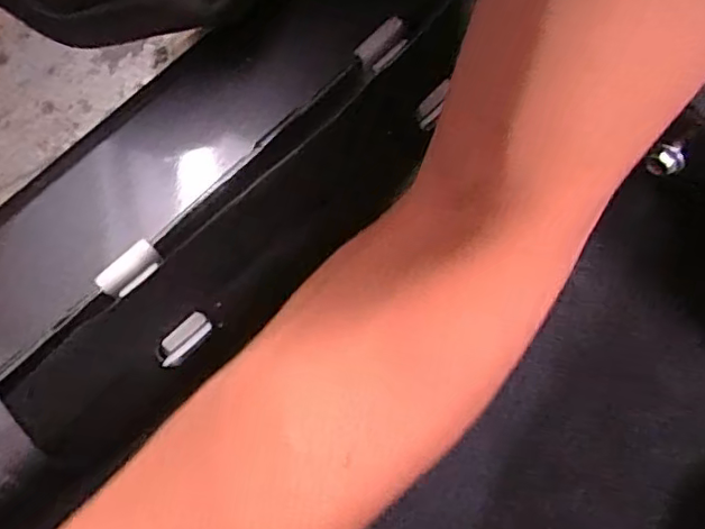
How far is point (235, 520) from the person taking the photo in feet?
0.590

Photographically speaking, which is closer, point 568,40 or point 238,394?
point 568,40

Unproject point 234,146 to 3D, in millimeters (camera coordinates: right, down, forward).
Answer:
(-60, -60, 315)

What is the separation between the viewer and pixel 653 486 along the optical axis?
0.320m

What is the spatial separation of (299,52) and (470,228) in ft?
0.581

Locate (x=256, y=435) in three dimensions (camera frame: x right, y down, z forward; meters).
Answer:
(-0.028, 0.049, 0.188)

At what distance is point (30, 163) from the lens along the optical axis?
24.88 inches

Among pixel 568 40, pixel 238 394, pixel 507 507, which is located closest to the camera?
pixel 568 40

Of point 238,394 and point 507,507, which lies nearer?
point 238,394

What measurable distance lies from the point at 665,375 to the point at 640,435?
32mm

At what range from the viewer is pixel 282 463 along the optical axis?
0.183 m

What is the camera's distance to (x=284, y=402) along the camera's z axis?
0.191m

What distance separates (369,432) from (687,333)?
8.59 inches

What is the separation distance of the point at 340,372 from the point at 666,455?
0.695 ft

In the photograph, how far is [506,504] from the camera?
325 mm

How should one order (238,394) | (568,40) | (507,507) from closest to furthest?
(568,40), (238,394), (507,507)

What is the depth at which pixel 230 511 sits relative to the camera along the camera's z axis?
180mm

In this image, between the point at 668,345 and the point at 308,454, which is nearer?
the point at 308,454

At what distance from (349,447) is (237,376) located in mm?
47

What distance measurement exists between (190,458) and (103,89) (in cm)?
56.7

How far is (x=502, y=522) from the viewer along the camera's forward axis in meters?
0.322

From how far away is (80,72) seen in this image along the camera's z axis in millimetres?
657

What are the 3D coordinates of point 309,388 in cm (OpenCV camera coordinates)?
(-1.3, 3.6, 19.0)
